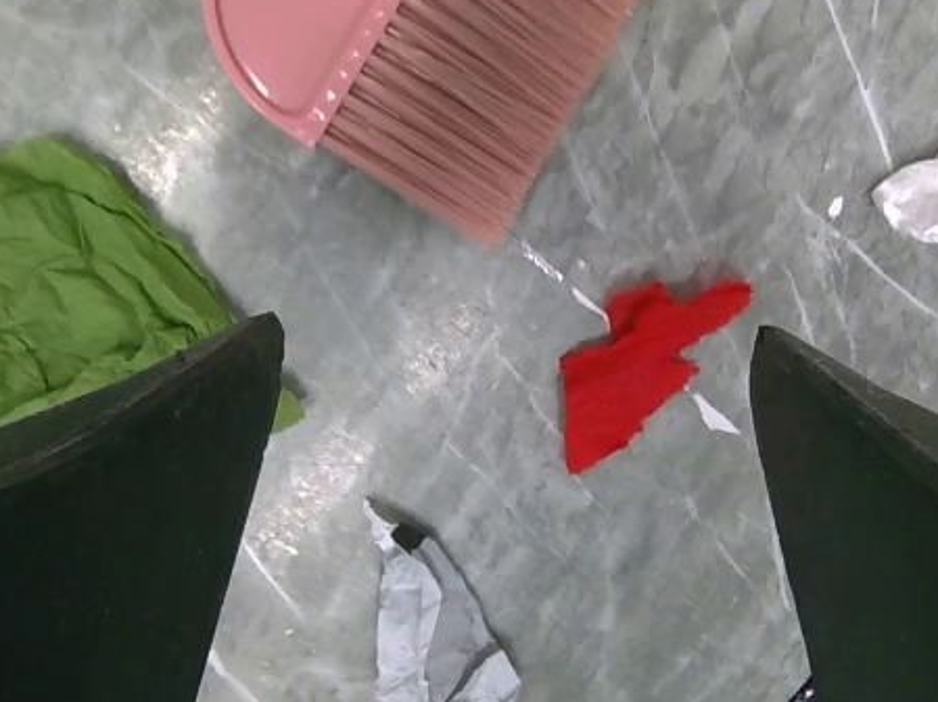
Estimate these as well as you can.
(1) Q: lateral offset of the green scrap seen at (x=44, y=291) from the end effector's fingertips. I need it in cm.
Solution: 13.3 cm to the left
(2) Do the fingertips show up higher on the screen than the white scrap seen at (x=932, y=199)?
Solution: no
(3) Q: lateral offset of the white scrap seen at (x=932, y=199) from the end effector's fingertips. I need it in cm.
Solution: 14.1 cm to the right
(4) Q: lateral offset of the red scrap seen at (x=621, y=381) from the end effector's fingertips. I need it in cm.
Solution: 3.0 cm to the right
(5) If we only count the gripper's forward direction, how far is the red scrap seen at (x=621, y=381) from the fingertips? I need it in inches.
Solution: ~2.4 in
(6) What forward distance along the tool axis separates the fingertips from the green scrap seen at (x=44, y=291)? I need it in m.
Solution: ~0.049 m
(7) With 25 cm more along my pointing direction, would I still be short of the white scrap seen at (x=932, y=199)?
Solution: no
